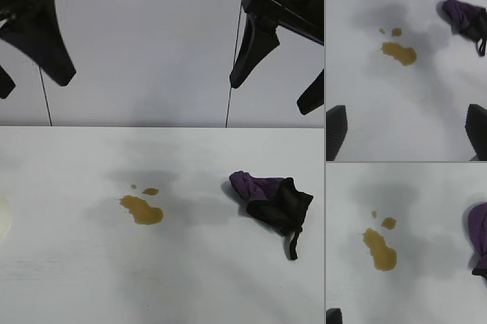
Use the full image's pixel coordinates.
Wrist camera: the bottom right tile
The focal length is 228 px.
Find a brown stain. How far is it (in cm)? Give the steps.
Pixel: (380, 250)
Endpoints: (371, 228), (390, 270)
Size in pixels = sqrt((390 - 371)^2 + (270 - 228)^2) = 46 px
Real size ≈ 7.3 cm
Distance = focal length * real size / size in pixels = 228 * 7.3 / 46 = 36.2 cm
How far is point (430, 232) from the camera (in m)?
0.322
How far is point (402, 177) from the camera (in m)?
0.341
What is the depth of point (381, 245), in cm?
35.0
